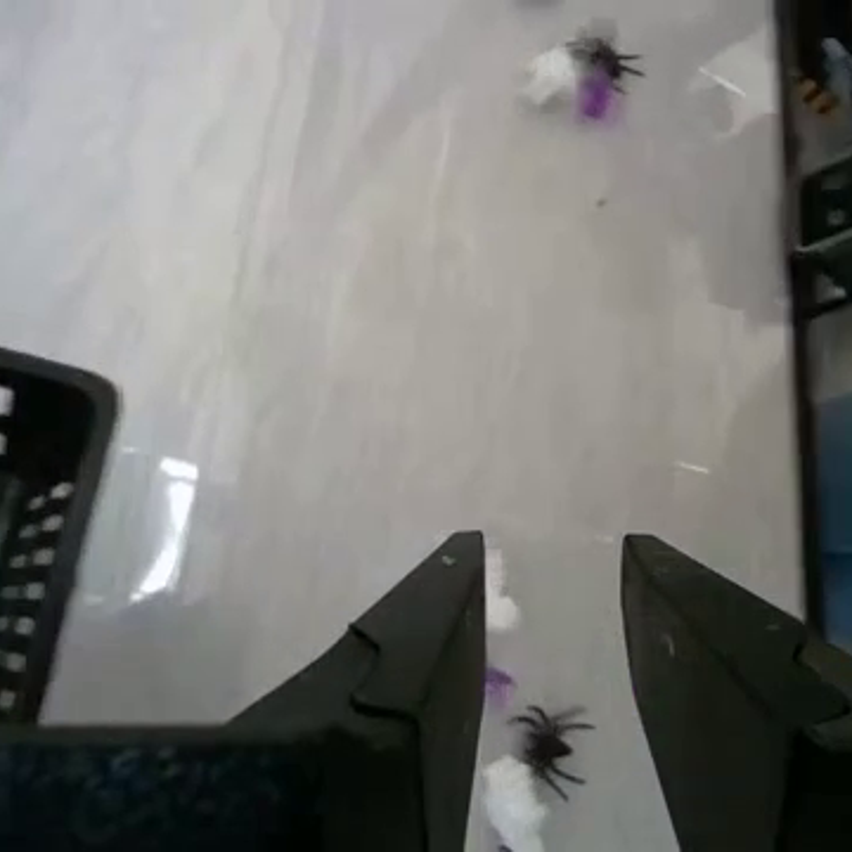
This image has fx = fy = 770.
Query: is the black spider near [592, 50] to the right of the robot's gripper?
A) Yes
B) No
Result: A
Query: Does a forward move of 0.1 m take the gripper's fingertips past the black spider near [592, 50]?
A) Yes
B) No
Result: B
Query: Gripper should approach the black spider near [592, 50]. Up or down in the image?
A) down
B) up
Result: B
